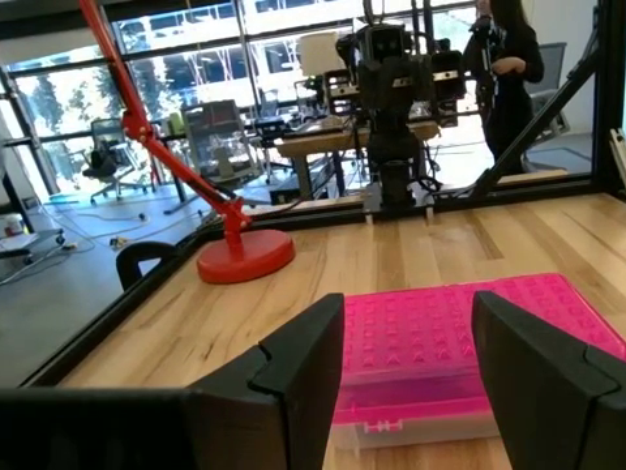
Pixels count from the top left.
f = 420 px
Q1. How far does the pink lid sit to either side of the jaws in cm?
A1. right by 1.5 cm

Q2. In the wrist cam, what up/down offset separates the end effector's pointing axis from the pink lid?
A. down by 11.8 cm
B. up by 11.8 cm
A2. A. down by 11.8 cm

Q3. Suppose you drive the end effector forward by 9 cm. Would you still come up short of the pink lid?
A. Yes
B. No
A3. A. Yes

